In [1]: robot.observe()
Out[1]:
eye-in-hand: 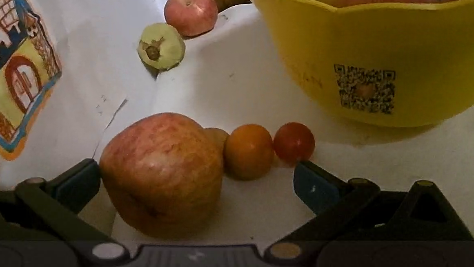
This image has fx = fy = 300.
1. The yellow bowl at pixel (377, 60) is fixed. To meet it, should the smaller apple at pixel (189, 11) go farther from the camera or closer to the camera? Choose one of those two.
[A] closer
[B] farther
[A] closer
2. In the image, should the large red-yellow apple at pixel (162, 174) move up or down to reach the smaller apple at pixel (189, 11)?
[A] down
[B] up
[B] up
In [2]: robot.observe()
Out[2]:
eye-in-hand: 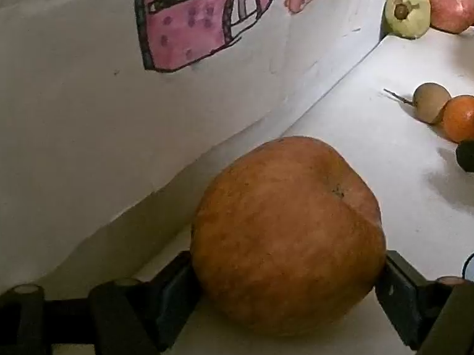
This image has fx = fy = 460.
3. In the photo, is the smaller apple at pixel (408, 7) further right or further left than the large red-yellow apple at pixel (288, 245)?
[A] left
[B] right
[B] right
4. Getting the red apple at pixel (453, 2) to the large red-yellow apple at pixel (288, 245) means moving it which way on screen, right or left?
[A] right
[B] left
[B] left
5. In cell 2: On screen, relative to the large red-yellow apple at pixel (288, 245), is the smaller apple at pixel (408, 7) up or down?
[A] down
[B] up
[B] up
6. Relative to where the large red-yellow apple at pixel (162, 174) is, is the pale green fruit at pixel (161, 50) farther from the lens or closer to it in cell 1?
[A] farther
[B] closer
[A] farther
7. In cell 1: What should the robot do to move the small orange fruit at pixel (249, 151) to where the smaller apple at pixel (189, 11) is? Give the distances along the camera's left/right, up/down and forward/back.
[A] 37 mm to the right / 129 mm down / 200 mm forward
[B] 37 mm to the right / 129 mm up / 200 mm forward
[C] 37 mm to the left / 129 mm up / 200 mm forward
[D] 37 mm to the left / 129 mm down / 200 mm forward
[C] 37 mm to the left / 129 mm up / 200 mm forward
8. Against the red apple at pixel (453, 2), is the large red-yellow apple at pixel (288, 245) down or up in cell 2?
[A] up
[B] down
[B] down
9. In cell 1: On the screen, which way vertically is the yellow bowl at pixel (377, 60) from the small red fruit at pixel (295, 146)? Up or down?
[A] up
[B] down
[A] up
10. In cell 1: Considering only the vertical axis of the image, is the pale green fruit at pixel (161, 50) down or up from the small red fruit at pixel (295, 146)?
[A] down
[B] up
[B] up
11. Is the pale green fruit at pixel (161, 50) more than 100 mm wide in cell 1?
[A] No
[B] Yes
[A] No
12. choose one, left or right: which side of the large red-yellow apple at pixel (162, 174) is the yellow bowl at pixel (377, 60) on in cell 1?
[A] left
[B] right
[B] right
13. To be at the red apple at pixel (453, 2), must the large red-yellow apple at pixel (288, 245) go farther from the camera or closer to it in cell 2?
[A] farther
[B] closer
[A] farther
